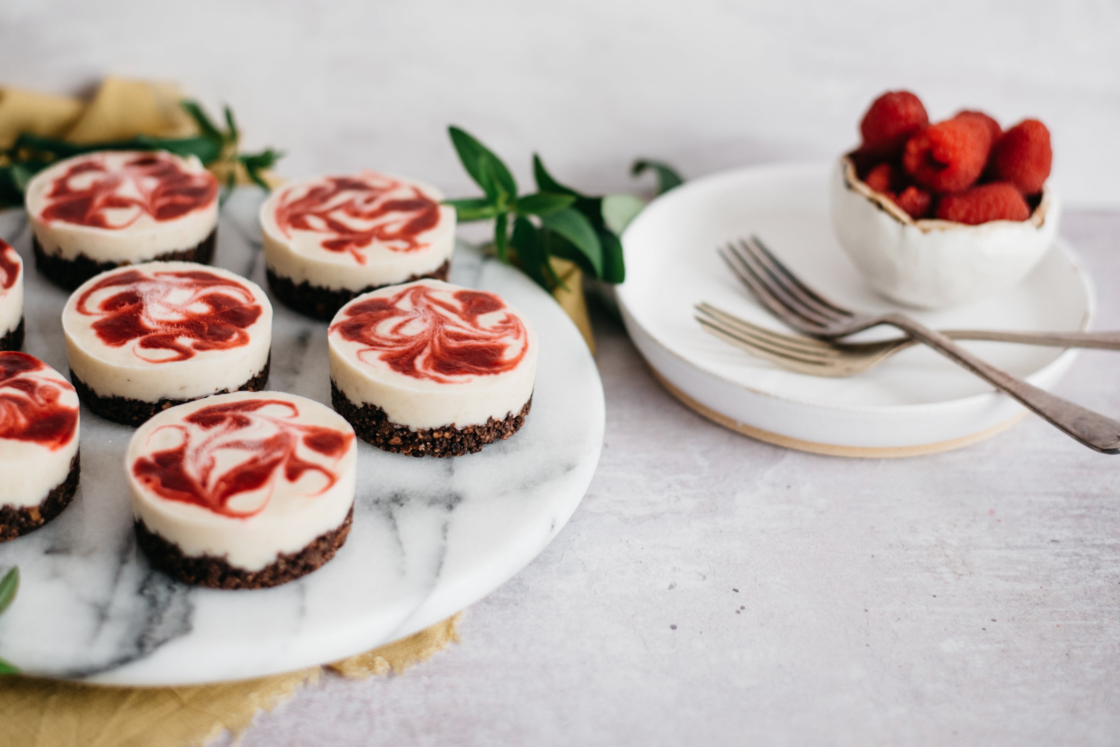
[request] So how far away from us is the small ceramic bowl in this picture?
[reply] 0.53 m
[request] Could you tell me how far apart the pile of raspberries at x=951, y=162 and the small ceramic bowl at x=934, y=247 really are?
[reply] 0.03 m
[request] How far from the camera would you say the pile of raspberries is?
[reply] 0.52 m
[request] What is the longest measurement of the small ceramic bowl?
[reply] 0.08 m
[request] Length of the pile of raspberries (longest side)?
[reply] 0.07 m
